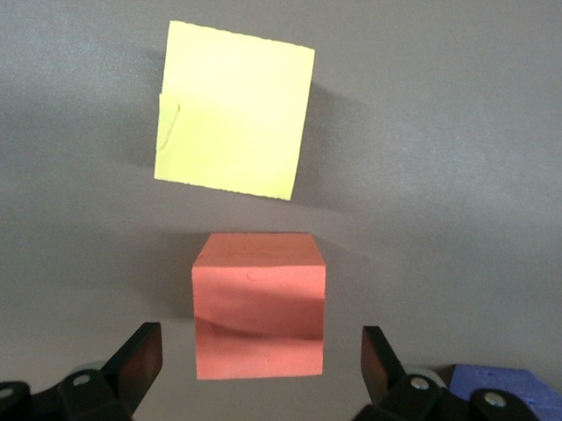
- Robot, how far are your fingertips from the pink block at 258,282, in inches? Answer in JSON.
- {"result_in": 1.2}
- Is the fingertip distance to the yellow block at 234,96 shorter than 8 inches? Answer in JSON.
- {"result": true}
